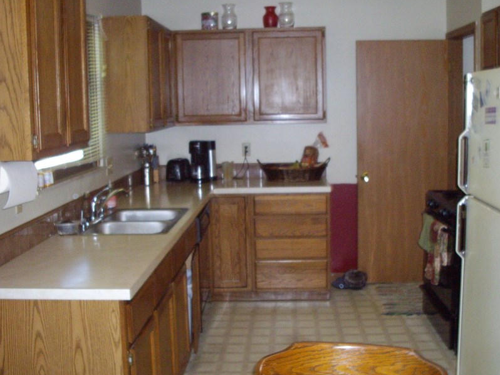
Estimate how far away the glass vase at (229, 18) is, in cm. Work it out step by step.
Edge pixels: (229, 3), (229, 29)
Real span ≈ 21.4 cm
Apparent span = 29 − 3 = 26 px
Focal length ≈ 680 px
Depth = focal length × real span / apparent span = 680 × 21.4 / 26 = 559.7 cm
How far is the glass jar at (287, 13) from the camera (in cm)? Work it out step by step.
Edge pixels: (286, 1), (286, 28)
Real span ≈ 21.5 cm
Apparent span = 28 − 1 = 27 px
Depth = focal length × real span / apparent span = 680 × 21.5 / 27 = 541.5 cm
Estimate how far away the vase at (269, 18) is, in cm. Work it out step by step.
Edge pixels: (270, 5), (270, 28)
Real span ≈ 18.3 cm
Apparent span = 28 − 5 = 23 px
Depth = focal length × real span / apparent span = 680 × 18.3 / 23 = 541.0 cm
